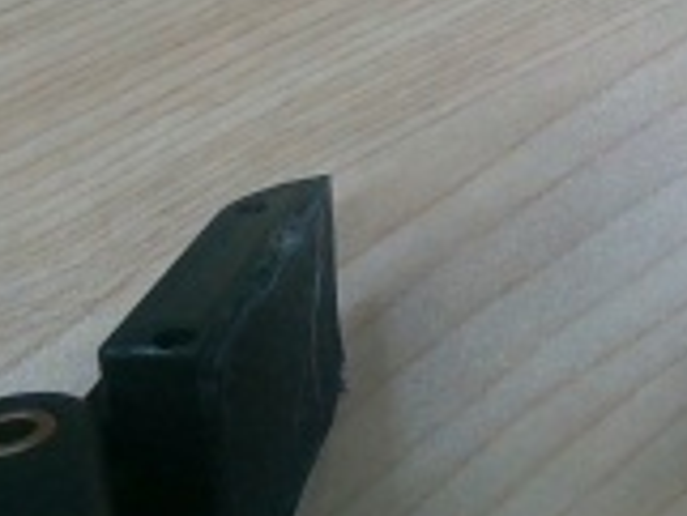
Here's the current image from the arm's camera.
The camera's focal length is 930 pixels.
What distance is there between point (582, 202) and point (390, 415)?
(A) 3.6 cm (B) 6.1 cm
A
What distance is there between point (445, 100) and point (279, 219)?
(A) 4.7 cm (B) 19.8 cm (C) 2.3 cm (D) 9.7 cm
A
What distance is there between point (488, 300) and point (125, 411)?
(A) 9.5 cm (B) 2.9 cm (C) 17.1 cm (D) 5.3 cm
D
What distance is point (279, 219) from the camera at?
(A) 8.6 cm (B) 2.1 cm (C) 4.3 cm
A
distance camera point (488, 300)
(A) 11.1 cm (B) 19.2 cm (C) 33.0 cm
A
